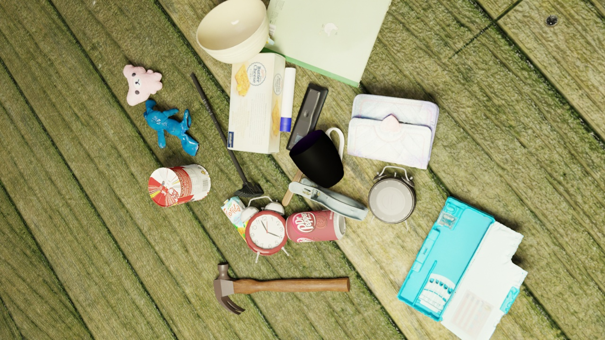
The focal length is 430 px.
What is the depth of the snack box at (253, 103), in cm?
92.9
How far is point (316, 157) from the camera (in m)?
0.834
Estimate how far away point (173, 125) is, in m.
0.981
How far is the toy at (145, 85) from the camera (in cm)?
104.3
